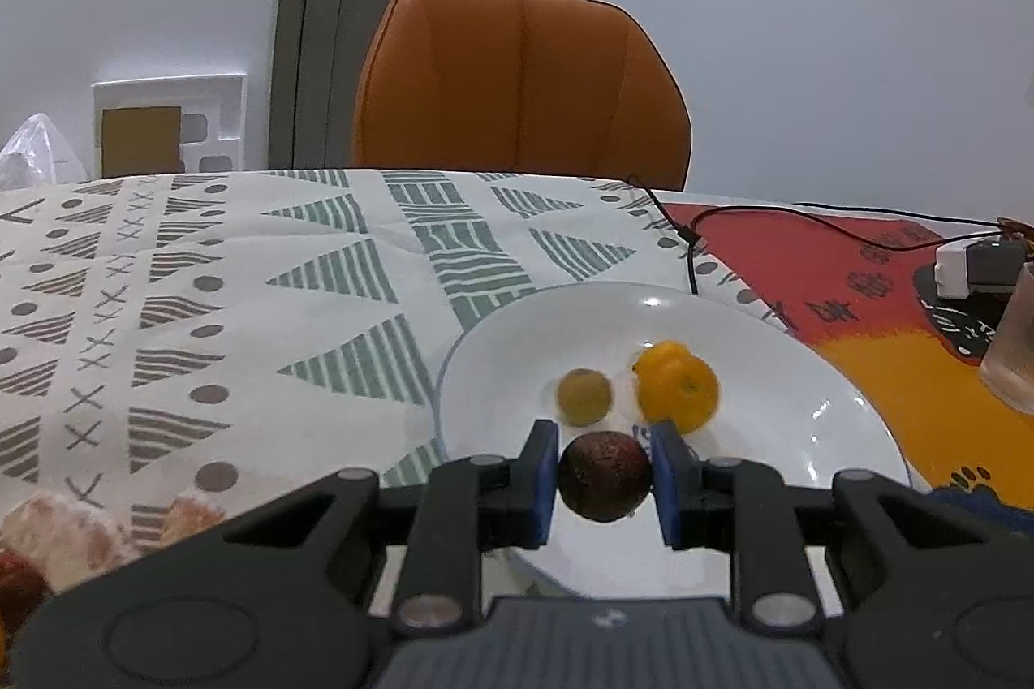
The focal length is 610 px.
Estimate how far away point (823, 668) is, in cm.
4.9
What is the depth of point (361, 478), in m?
0.092
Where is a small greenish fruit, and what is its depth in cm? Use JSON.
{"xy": [584, 396], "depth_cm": 27.2}
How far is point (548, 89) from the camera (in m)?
0.800
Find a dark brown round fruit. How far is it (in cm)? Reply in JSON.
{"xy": [605, 473], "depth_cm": 12.6}
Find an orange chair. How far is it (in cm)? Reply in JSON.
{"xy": [521, 91], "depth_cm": 78.7}
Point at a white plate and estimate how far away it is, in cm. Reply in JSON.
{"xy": [493, 374], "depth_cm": 25.8}
